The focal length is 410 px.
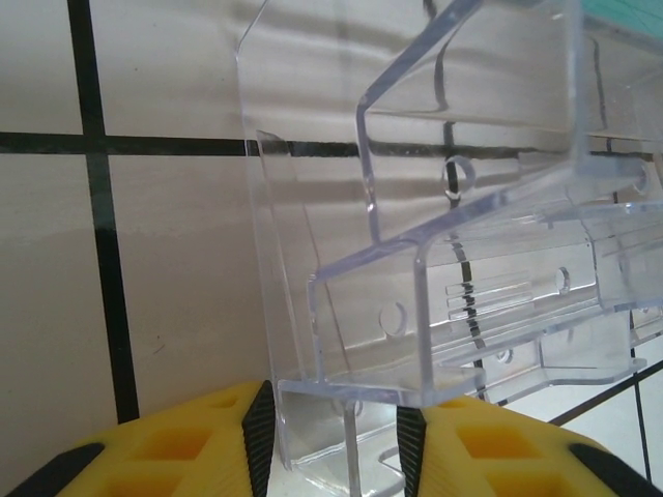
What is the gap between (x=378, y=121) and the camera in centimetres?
11.8

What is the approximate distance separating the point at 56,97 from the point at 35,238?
2.8 cm

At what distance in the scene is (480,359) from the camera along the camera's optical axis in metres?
0.13

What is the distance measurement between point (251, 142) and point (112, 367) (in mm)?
58

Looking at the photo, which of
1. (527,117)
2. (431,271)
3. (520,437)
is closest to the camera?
(520,437)

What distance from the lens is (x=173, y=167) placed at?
0.294 feet

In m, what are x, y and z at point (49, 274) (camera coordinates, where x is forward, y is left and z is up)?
(0.077, 0.053, -0.005)

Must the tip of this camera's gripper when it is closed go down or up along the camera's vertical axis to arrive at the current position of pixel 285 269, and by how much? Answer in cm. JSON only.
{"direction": "up", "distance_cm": 3.0}

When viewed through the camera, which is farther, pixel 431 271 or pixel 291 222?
pixel 431 271

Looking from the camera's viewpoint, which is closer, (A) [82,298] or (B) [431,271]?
(A) [82,298]

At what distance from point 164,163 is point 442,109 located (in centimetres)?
8.9

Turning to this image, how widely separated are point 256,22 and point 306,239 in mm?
56

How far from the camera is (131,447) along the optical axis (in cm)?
6.3

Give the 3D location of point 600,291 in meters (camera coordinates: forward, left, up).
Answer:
(0.171, -0.114, -0.017)

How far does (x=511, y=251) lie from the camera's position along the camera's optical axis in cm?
14.2

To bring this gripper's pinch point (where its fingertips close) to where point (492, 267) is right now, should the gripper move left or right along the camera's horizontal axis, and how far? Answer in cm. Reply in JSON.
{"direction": "right", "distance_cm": 5.4}

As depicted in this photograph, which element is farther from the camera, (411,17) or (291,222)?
(411,17)

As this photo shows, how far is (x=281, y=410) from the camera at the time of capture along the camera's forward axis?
0.10 metres

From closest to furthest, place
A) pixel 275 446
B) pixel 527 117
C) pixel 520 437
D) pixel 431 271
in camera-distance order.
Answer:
pixel 520 437, pixel 275 446, pixel 431 271, pixel 527 117

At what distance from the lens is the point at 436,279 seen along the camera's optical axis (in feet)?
0.41

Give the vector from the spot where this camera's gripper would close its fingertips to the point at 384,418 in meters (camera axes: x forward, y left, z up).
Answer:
(0.019, -0.014, -0.012)

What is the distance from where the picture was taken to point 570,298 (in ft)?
0.52

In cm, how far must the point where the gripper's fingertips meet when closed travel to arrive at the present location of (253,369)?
2.0

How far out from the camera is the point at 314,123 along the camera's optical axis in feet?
0.35

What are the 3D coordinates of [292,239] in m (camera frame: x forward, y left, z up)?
(0.103, 0.009, 0.003)

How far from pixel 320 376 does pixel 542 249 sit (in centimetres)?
10.1

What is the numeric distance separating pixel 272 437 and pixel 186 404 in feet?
0.09
